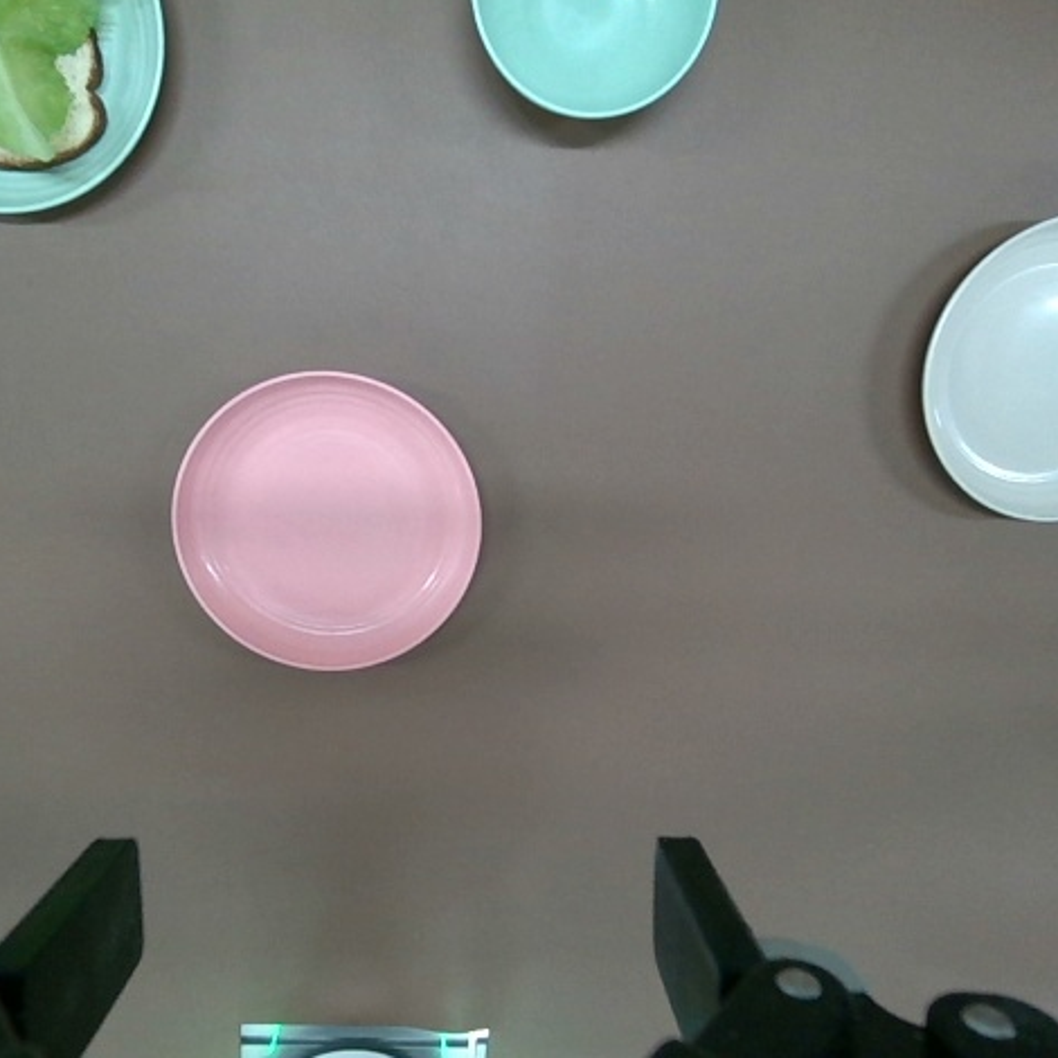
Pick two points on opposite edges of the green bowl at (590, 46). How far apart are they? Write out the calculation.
Physical size ≈ 12.0 cm
Edge pixels: (487, 48), (701, 48)
Size in pixels = 701 − 487 = 214 px
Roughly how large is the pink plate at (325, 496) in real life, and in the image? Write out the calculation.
Physical size ≈ 19.7 cm
Edge pixels: (174, 521), (480, 521)
Size in pixels = 480 − 174 = 306 px
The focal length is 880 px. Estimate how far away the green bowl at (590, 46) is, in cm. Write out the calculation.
Depth = focal length × physical size / size in pixels = 880 × 12.0 / 214 = 49.3 cm
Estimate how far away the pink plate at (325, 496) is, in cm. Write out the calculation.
Depth = focal length × physical size / size in pixels = 880 × 19.7 / 306 = 56.7 cm
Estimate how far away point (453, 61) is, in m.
0.521
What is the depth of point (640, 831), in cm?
64.4
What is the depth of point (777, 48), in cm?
52.6
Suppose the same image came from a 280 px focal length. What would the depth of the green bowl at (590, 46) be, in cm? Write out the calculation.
Depth = focal length × physical size / size in pixels = 280 × 12.0 / 214 = 15.7 cm
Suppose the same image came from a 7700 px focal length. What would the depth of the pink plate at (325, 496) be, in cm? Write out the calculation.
Depth = focal length × physical size / size in pixels = 7700 × 19.7 / 306 = 495.7 cm
